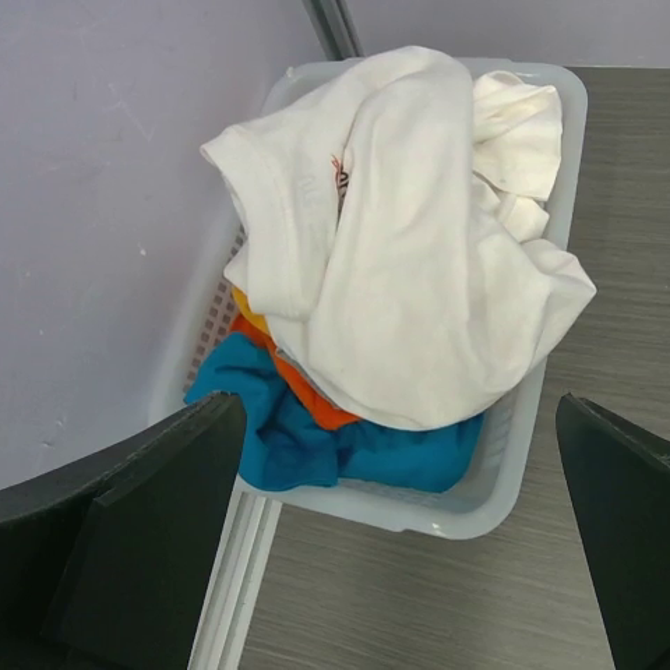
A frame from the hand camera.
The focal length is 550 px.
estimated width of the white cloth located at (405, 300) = 21 centimetres
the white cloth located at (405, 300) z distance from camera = 30 centimetres
